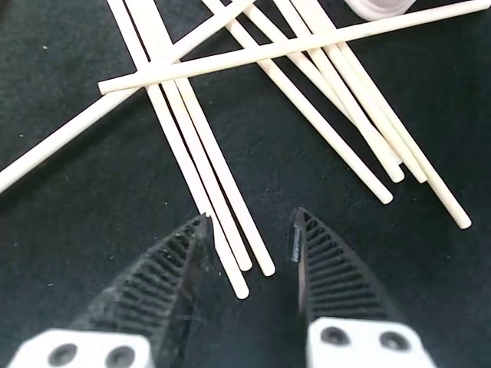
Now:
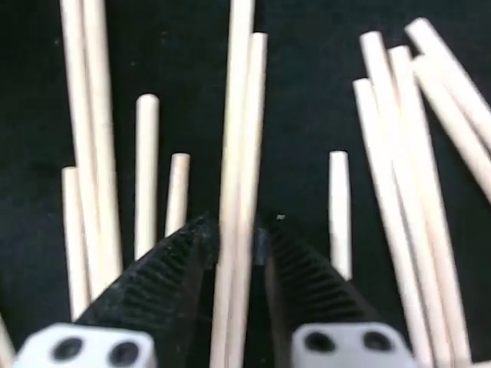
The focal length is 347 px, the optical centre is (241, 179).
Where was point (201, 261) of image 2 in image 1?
on the gripper
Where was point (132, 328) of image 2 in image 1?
on the gripper
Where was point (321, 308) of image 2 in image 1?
on the gripper
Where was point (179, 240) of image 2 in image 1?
on the gripper
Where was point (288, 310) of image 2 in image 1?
on the gripper
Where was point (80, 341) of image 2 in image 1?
on the gripper
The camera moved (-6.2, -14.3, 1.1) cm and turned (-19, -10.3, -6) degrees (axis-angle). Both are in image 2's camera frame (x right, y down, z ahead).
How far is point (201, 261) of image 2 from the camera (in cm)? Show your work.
In image 1: it moves with the camera, so can't triangulate
Depth ≈ 11.5 cm
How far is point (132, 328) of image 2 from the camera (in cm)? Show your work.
In image 1: it moves with the camera, so can't triangulate
Depth ≈ 8.1 cm
